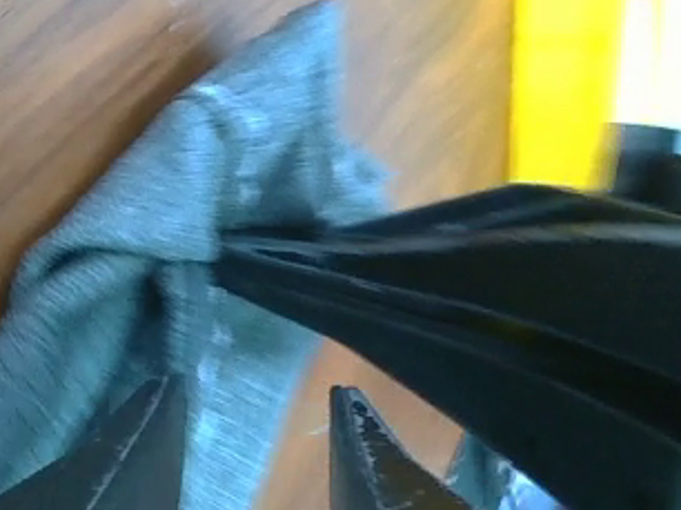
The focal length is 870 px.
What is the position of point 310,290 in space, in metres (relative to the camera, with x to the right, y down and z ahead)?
(-0.006, 0.007, 0.180)

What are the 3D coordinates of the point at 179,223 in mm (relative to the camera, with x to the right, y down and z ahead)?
(-33, -6, 174)

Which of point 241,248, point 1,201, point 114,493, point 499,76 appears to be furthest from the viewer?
point 499,76

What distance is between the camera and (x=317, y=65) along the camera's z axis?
202mm

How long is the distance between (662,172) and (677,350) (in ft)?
0.233

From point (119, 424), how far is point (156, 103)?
0.095 metres

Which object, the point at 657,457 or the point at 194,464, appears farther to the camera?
the point at 194,464

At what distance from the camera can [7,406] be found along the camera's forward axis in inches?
5.81

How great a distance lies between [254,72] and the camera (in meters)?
0.191

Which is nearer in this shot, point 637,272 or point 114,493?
point 114,493

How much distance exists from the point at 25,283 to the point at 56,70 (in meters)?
0.041

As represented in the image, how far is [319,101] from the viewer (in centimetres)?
20.5

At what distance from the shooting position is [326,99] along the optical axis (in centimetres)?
20.7

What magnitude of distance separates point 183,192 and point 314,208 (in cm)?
4.0

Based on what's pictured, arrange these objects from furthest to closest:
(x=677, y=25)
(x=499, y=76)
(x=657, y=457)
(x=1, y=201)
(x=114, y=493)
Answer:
(x=677, y=25) > (x=499, y=76) > (x=1, y=201) > (x=657, y=457) > (x=114, y=493)

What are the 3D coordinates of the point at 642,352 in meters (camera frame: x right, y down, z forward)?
(0.045, 0.015, 0.131)

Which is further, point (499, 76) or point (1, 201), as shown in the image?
point (499, 76)

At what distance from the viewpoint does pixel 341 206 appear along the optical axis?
0.697 feet

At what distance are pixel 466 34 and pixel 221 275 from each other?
25.2cm

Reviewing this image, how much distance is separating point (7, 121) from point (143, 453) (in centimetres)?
7.4

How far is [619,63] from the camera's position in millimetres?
474

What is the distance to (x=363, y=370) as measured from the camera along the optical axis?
1.109ft

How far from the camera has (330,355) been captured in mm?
304
